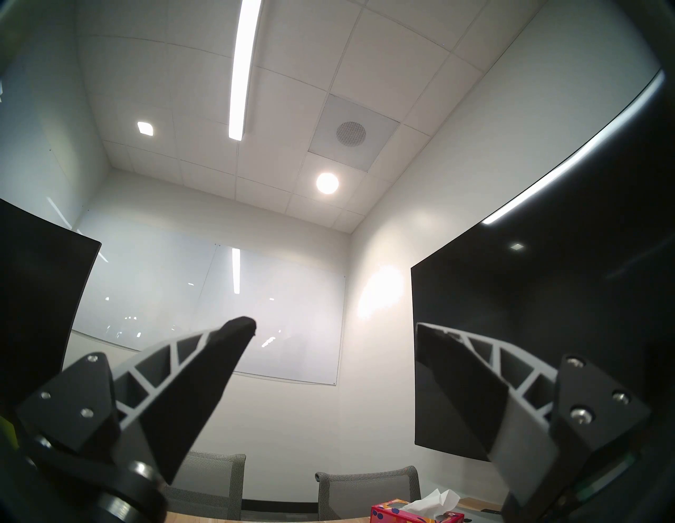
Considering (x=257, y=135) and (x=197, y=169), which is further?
(x=197, y=169)

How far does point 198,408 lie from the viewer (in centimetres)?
7.1

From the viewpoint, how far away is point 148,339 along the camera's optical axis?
2.095 m

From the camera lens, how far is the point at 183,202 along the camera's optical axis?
2.778m

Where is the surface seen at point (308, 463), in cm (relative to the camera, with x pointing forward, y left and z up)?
(209.7, 22.9, -189.3)

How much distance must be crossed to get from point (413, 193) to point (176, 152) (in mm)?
2320

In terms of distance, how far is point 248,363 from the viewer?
2.323m

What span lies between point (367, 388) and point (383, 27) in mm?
2484

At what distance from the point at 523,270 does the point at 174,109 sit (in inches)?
104.17

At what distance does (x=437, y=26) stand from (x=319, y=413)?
3146 mm

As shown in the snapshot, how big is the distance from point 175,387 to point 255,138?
97.24 inches

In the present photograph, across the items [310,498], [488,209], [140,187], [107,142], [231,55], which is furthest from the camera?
[140,187]

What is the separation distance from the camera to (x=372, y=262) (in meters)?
2.488

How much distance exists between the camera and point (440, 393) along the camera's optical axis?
106.6 cm

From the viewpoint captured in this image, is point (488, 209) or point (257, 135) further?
point (257, 135)

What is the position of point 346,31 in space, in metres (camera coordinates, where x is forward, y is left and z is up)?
(1.377, -0.076, 1.362)

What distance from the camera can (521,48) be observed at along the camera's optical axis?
1.149 meters

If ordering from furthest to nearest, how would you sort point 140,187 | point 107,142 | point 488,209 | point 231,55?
point 140,187 > point 107,142 > point 231,55 > point 488,209

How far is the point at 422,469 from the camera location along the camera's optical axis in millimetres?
1168

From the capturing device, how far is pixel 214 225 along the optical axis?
2796 millimetres

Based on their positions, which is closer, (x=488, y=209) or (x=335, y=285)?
(x=488, y=209)

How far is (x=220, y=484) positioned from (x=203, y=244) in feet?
7.782

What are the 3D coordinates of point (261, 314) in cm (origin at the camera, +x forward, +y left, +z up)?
(256.2, 73.7, -59.1)
